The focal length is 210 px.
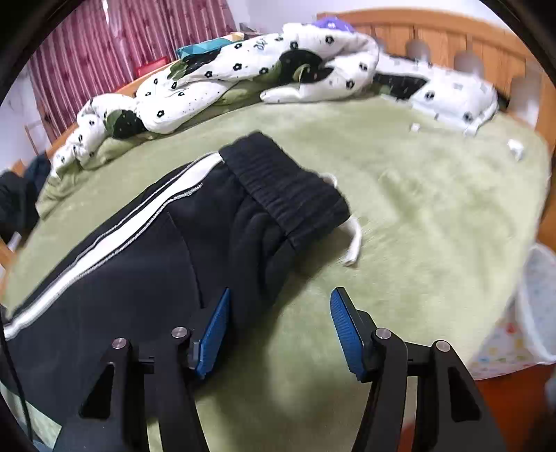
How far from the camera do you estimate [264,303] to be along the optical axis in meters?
0.13

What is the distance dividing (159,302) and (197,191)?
0.11m

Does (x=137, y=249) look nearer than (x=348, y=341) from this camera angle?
No

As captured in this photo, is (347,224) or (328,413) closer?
(328,413)

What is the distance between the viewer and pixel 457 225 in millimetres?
157

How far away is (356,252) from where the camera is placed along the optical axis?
0.514ft

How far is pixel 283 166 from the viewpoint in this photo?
0.563 feet

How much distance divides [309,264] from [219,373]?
10.6 cm

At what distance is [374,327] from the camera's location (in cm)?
8.3

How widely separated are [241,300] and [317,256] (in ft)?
0.24

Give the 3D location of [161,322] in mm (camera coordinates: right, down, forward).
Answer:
(-94, 67, 140)

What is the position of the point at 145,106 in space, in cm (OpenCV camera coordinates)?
(-44.9, -42.8, 50.1)

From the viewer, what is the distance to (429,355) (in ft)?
0.21

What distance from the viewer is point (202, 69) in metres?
0.46

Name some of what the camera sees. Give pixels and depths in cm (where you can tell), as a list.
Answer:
- pants [138,278]: 16.8 cm
- rumpled white flowered quilt [226,80]: 49.9 cm
- ribbed black waistband [288,187]: 15.5 cm
- white drawstring [354,239]: 16.7 cm
- wooden headboard [451,41]

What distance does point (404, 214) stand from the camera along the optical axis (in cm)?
17.9

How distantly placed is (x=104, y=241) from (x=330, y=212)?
10.57 inches

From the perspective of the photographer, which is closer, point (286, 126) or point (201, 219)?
point (201, 219)
